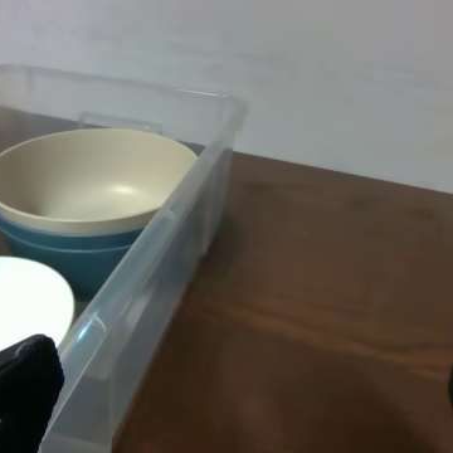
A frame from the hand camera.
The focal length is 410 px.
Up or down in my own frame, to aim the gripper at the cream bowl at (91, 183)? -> Move down.
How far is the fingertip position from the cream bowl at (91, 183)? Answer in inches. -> I'd put it at 14.0 inches.
